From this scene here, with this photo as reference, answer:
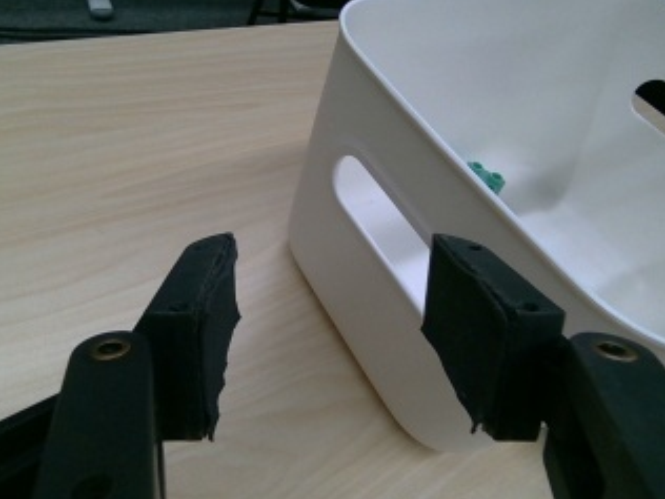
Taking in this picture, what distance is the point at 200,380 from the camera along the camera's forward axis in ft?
0.24

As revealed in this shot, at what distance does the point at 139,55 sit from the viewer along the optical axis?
0.37 m

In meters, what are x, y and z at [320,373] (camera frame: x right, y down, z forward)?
(-0.007, 0.068, 0.250)

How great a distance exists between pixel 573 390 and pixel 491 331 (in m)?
0.01

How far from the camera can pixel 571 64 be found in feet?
1.08

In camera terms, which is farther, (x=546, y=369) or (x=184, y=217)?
(x=184, y=217)

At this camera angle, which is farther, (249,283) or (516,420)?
(249,283)

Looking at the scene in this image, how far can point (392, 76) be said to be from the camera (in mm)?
248

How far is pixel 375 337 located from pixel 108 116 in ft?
0.82

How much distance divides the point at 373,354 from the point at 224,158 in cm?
18.2

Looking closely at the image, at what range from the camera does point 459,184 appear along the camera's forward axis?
0.476 feet

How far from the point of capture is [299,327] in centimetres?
26.3

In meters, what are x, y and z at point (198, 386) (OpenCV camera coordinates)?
(-0.022, 0.023, 0.075)

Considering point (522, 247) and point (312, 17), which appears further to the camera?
point (312, 17)

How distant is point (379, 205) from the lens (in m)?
0.33

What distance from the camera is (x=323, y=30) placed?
470mm

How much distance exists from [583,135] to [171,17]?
61.58 inches
